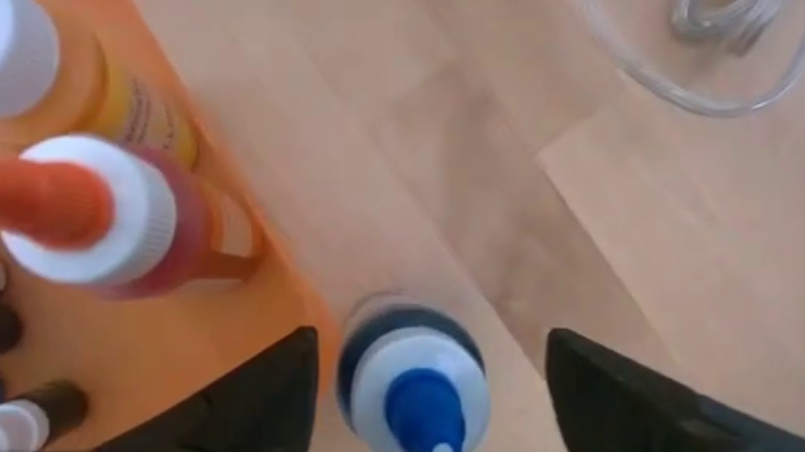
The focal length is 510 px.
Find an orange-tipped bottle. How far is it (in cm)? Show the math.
Position in the image: (95, 212)
Edge pixels: (87, 286), (118, 147)
Apparent span = sqrt((118 - 87)^2 + (286 - 147)^2) = 142 px
Actual span ≈ 2.6 cm
Distance = focal length * actual span / apparent span = 510 * 2.6 / 142 = 9.3 cm
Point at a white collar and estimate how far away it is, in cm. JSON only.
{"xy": [3, 55], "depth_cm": 8.9}
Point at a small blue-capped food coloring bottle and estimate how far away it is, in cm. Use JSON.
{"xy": [414, 384], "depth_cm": 8.9}
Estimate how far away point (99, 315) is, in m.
0.183
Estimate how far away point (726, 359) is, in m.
0.201
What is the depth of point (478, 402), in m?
0.095
